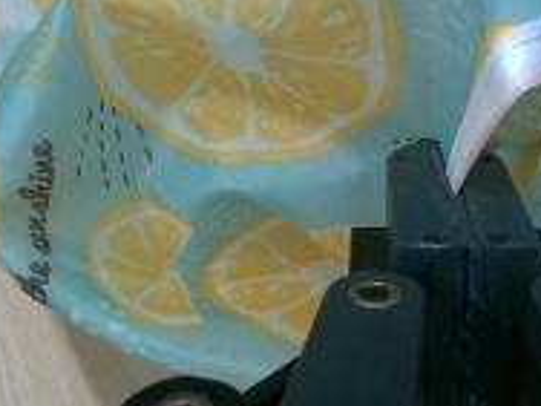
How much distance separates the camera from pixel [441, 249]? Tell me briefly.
In this image, the depth of pixel [441, 249] is roughly 79 mm.
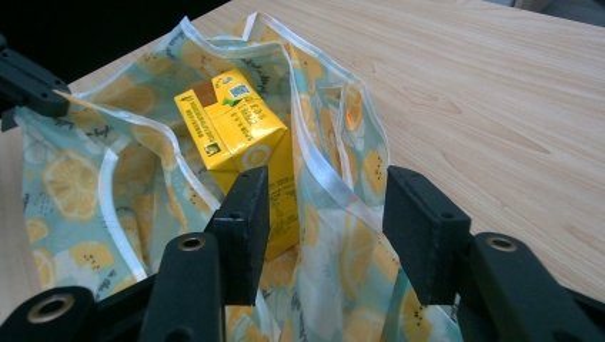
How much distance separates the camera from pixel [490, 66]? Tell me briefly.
In this image, the depth of pixel [490, 66] is roughly 303 mm.
